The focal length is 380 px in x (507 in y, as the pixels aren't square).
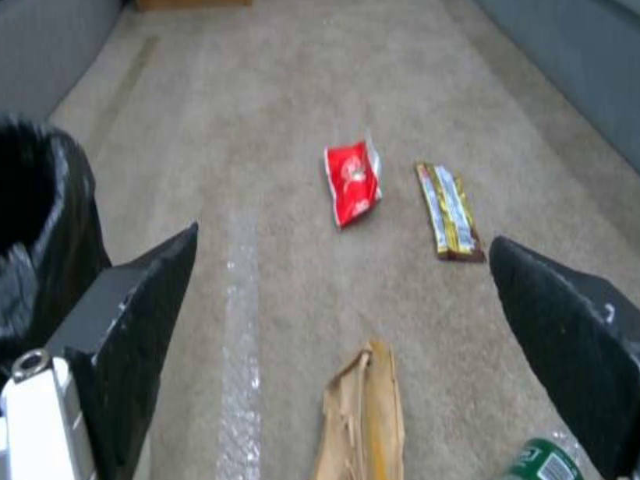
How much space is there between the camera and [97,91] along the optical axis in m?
0.954

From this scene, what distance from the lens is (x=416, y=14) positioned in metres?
1.284

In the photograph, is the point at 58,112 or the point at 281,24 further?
the point at 281,24

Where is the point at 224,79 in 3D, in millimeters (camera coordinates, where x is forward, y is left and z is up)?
(990, 252, 317)

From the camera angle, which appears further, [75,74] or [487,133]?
[75,74]

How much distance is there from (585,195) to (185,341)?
0.703 metres

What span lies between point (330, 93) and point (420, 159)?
0.948 feet

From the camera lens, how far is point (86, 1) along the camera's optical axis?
1046 mm

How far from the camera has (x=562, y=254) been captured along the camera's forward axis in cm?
59.8

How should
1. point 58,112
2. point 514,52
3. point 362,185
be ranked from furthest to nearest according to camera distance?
point 514,52
point 58,112
point 362,185

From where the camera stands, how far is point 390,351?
1.518ft

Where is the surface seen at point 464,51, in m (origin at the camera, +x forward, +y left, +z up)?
(1.088, -0.410, 0.403)

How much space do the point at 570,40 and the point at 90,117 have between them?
43.80 inches

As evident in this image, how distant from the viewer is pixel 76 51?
986 mm

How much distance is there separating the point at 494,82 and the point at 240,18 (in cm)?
81.5

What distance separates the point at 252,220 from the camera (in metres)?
0.648

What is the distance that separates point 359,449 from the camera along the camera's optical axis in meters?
0.371

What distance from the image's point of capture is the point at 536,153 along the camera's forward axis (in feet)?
2.538

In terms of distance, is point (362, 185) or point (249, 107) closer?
point (362, 185)

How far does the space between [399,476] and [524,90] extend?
845 millimetres

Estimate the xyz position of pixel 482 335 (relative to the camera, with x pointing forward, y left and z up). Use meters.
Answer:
(0.507, -0.216, -0.095)

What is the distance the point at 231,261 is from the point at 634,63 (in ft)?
2.511

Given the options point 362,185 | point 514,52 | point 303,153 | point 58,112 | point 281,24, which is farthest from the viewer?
point 281,24
